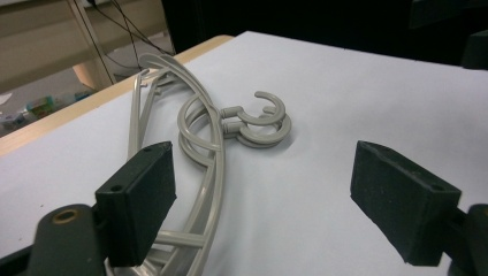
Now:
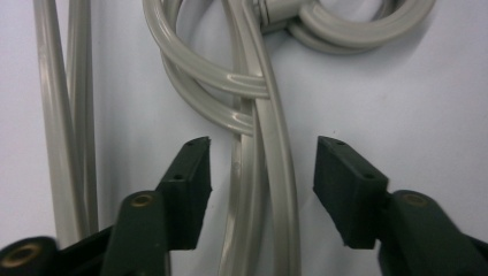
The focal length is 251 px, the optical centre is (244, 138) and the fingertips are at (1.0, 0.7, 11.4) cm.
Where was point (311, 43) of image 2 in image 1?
[245, 142]
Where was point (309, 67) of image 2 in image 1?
[243, 152]
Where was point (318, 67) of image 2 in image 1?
[247, 153]
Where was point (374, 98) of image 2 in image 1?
[269, 164]
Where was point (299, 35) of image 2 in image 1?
[241, 139]
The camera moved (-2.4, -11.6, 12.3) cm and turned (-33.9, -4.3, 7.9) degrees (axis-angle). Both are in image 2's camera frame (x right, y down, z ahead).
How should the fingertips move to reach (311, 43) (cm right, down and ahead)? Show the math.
In image 1: (245, 142)
Lens distortion: small
Corrected for the turn = (245, 142) rotated by (33.9, 4.3, -7.9) degrees = (255, -26)
Shift in y = -26 - 43 = -69 px
Pixels from centre = -26 - 138 = -164 px
Depth = (focal length · move down - pixels from centre · move ahead) / shift = (251 · (-11.6) - (-164) · 12.3) / (-69) = (-2911.6 - (-2017.2)) / (-69) = -894.4 / (-69) = 13.0 cm
Right of the camera = (x - centre x) · depth / focal length = (311 - 244) · 13.0 / 251 = 3.5 cm
Down from the camera = (y - centre y) · depth / focal length = (43 - 138) · 13.0 / 251 = -4.9 cm
Offset = (right, down, depth) - fingertips = (3.5, -4.9, 13.0) - (1.0, 0.7, 11.4) = (2.5, -5.6, 1.6) cm
Between the fingers? no
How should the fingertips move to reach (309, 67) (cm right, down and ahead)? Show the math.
In image 1: (243, 152)
Lens distortion: small
Corrected for the turn = (243, 152) rotated by (33.9, 4.3, -7.9) degrees = (254, -12)
Shift in y = -12 - 67 = -79 px
Pixels from centre = -12 - 138 = -150 px
Depth = (focal length · move down - pixels from centre · move ahead) / shift = (251 · (-11.6) - (-150) · 12.3) / (-79) = (-2911.6 - (-1845)) / (-79) = -1066.6 / (-79) = 13.5 cm
Right of the camera = (x - centre x) · depth / focal length = (309 - 244) · 13.5 / 251 = 3.5 cm
Down from the camera = (y - centre y) · depth / focal length = (67 - 138) · 13.5 / 251 = -3.8 cm
Offset = (right, down, depth) - fingertips = (3.5, -3.8, 13.5) - (1.0, 0.7, 11.4) = (2.5, -4.5, 2.1) cm
Between the fingers? no
